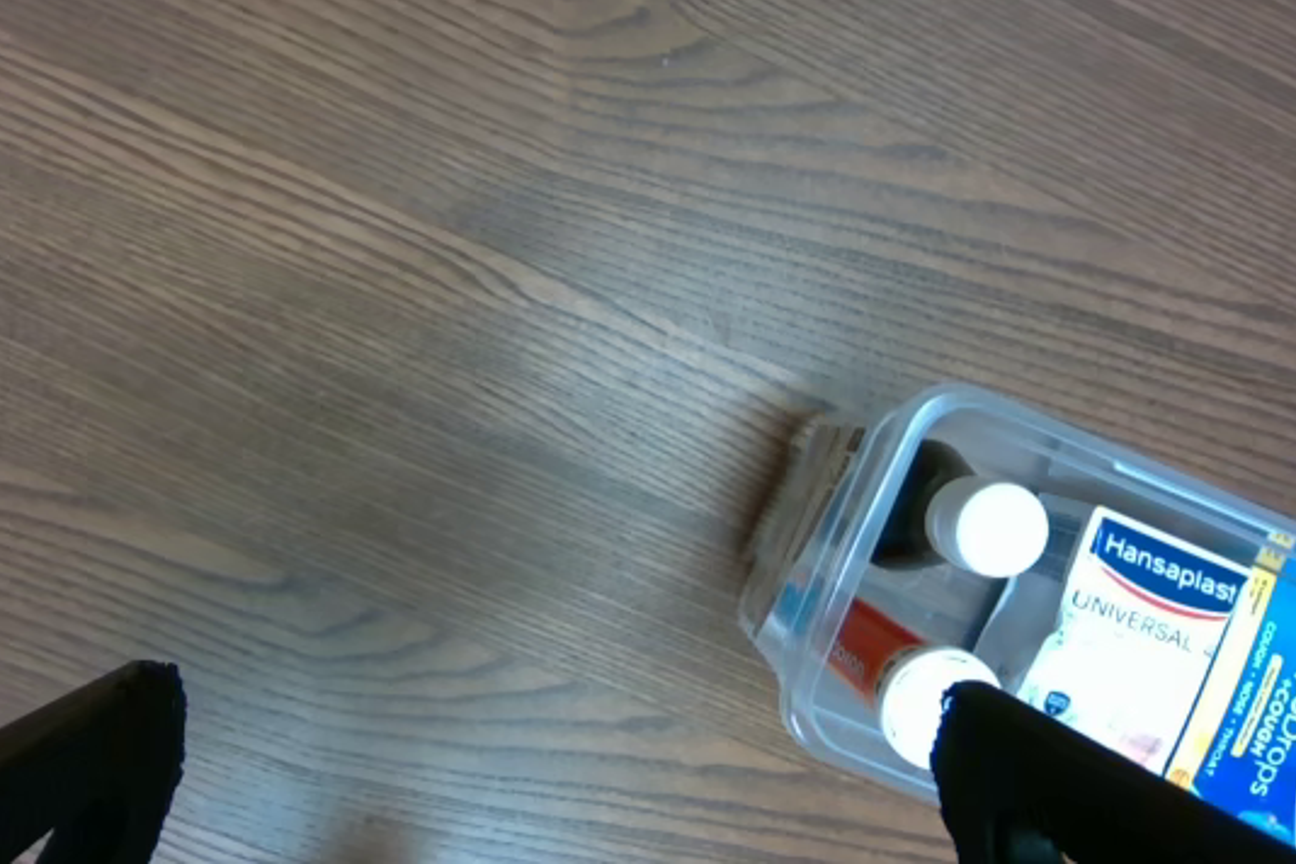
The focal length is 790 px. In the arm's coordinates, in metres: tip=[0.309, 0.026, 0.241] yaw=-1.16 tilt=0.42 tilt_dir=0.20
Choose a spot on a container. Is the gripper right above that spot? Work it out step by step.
Container: pixel (967, 610)
Where the gripper would land: (501, 478)
Error right in the image ≈ 0.216 m
Error up in the image ≈ -0.062 m
Image right, in the arm's axes = (cos(yaw), sin(yaw)) = (cos(-1.16), sin(-1.16)) = (0.399, -0.917)
Image up, in the arm's axes = (-sin(yaw), cos(yaw)) = (0.917, 0.399)
Move = error right × image right + error up × image up = 0.216 × (0.399, -0.917) + (-0.062) × (0.917, 0.399) = (0.029, -0.223) m
Goal = tip + move = (0.309, 0.026) + (0.029, -0.223) = (0.338, -0.197) m
Length of the move = √(0.029² + (-0.223)²) = 0.225 m
Lined up (within 0.02 m)? 0.225 ≥ 0.02, so no
